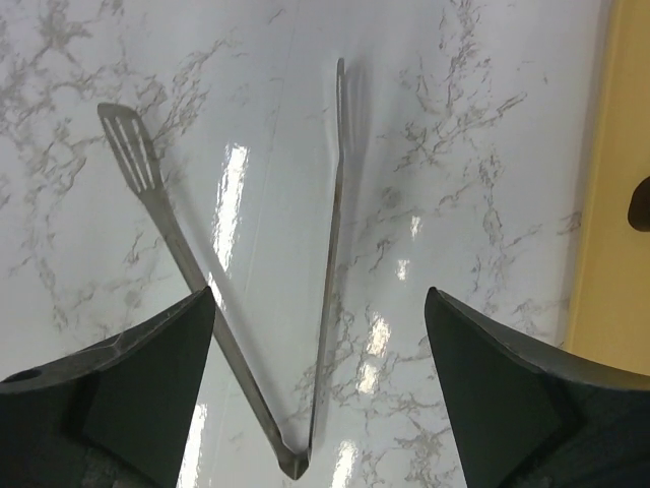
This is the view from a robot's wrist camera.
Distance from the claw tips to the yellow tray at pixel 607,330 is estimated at 21.7 cm.
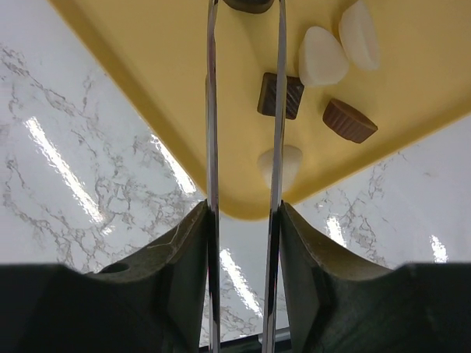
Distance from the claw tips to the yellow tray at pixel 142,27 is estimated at 12.9 cm.
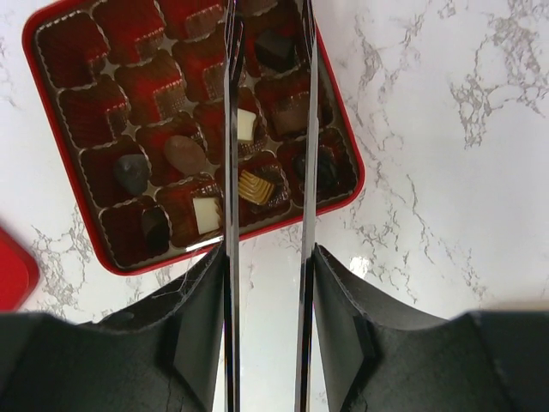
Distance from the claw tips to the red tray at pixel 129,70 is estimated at 16.7 cm.
